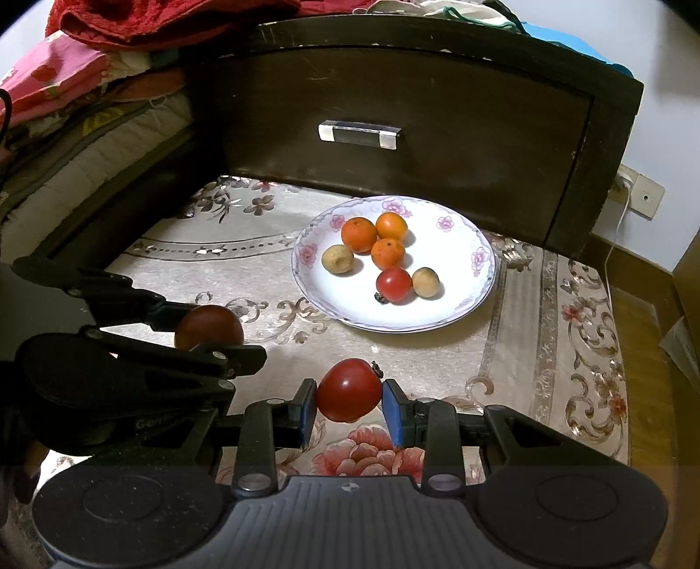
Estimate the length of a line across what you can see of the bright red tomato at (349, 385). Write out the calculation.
Real span ≈ 2.9 cm
Endpoints: (347, 422), (352, 358)
Span in pixels = √((352 - 347)² + (422 - 358)²) = 64 px
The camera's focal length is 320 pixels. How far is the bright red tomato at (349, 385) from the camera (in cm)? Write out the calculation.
Distance from the camera = focal length · real span / span in pixels = 320 · 2.9 / 64 = 14.5 cm
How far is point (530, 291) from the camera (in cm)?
28.2
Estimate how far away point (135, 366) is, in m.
0.094
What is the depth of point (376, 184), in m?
0.362
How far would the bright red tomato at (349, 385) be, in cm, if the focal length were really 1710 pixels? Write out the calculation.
Distance from the camera = focal length · real span / span in pixels = 1710 · 2.9 / 64 = 77.5 cm
